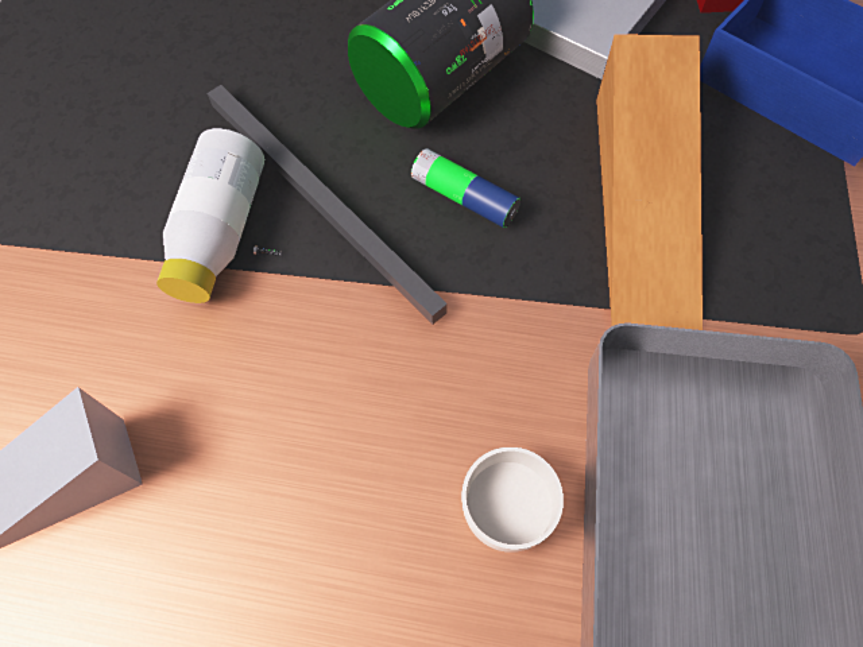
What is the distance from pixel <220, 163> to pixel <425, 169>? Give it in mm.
125

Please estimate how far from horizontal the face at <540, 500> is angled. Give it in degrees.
0

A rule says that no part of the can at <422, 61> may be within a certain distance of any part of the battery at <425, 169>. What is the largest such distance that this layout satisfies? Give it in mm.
18

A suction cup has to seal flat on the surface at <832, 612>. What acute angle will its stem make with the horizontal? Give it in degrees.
90

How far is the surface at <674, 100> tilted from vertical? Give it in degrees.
72

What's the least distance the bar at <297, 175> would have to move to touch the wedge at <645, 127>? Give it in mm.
97

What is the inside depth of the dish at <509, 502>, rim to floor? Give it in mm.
19

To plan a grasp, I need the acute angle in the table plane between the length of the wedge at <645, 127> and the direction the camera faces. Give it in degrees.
6

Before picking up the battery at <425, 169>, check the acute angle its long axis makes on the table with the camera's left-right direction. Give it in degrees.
35

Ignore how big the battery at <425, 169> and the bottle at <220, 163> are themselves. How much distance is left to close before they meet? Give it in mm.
95

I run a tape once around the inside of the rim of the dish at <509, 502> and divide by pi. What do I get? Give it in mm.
46

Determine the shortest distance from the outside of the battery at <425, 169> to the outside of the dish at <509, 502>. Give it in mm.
144

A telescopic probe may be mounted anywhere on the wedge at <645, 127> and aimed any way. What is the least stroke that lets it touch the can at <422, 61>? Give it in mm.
58

